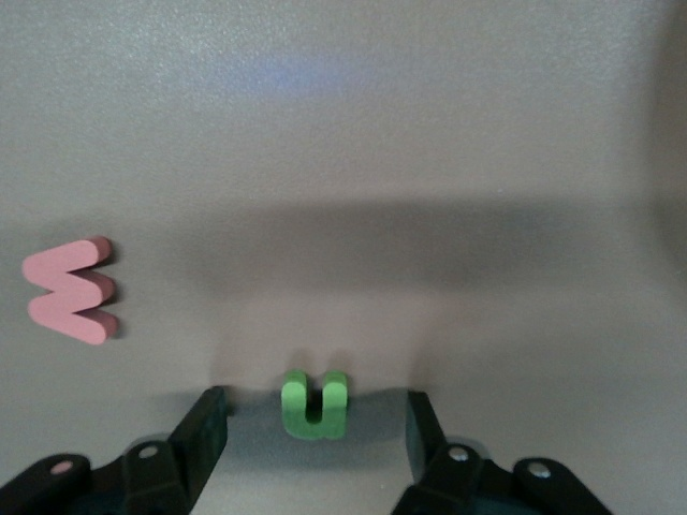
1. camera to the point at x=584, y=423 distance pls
The point at x=584, y=423 is at a depth of 159 mm.
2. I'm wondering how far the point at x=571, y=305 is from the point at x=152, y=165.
The real-world distance between the point at x=152, y=165 and the point at x=571, y=305 is approximately 149 mm.
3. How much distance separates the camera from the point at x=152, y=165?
The range from the camera to the point at x=152, y=165 is 131 mm.
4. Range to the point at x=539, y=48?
Seen from the camera, the point at x=539, y=48 lies at a depth of 124 mm.
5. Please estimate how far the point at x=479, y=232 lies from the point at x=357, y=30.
In the real scene, the point at x=479, y=232 and the point at x=357, y=30 are separated by 73 mm, point to point.
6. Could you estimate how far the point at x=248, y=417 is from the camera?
The camera sees the point at x=248, y=417 at a depth of 156 mm.
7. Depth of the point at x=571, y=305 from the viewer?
From the look of it, the point at x=571, y=305 is 146 mm from the camera.
